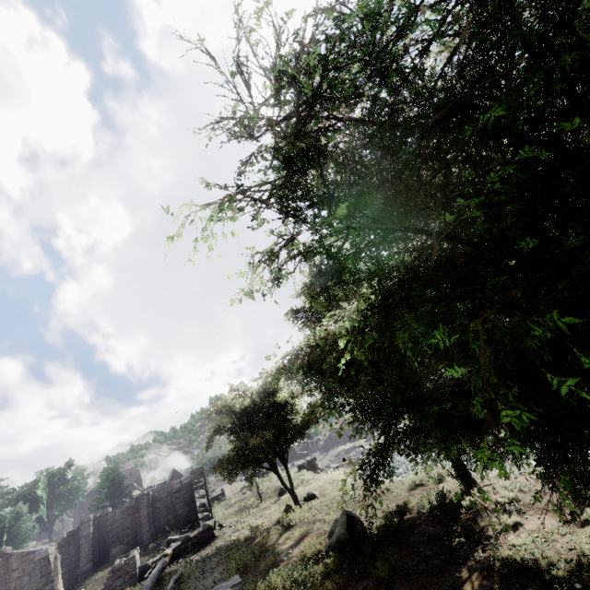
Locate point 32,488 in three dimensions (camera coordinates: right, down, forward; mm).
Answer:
(-44481, 32755, 50031)

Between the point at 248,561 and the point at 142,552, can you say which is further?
the point at 142,552

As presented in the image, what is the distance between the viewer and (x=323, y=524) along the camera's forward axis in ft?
48.4

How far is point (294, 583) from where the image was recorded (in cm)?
1058

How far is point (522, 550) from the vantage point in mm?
7488

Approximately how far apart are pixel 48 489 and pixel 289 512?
5752 cm

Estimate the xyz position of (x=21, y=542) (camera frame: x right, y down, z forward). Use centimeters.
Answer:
(-3376, 3057, 3644)

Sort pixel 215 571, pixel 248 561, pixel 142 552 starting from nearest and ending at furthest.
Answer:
1. pixel 248 561
2. pixel 215 571
3. pixel 142 552

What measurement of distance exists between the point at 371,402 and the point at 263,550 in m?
15.1

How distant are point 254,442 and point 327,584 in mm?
9856

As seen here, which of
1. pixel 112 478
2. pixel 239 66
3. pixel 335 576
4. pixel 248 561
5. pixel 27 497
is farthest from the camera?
pixel 27 497

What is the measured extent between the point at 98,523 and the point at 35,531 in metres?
20.5

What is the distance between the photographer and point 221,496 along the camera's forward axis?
4172 cm

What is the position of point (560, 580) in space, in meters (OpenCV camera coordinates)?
(5.51, 5.93, 6.13)

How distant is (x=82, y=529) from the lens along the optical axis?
81.1 ft

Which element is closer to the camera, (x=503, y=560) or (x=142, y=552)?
(x=503, y=560)

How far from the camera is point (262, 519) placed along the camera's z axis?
822 inches

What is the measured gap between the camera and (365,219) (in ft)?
8.11

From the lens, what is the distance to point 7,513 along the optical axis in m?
38.8

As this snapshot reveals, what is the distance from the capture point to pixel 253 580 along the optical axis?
12203 millimetres

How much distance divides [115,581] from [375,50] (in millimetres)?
26753

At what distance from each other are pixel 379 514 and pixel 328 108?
1617cm

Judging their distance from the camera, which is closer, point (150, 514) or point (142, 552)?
point (142, 552)
